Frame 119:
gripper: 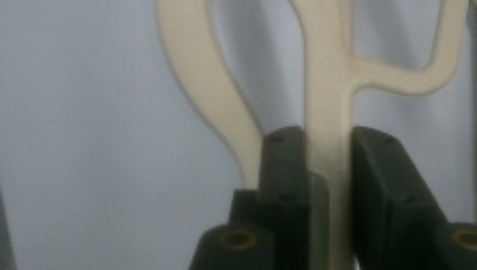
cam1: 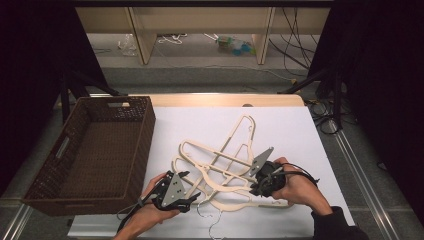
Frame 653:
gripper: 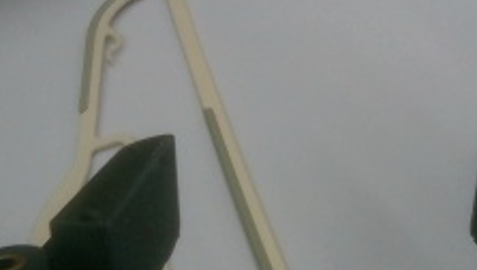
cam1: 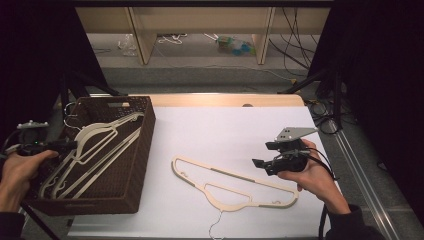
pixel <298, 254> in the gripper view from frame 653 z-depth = 0.24 m
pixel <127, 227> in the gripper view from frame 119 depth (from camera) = 0.17 m
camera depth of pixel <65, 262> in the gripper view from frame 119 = 0.17 m
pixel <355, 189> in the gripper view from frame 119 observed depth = 0.09 m
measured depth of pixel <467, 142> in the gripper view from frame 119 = 0.15 m
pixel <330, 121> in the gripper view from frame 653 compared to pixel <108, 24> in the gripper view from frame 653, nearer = pixel <330, 121> in the gripper view from frame 653
